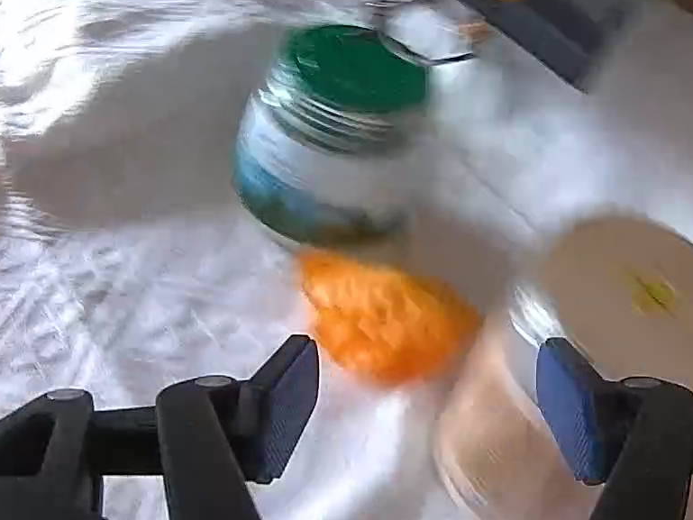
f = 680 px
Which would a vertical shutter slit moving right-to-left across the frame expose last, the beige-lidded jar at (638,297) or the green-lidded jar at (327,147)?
The green-lidded jar.
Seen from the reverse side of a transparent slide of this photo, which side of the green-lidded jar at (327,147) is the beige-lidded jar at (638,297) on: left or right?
Left.
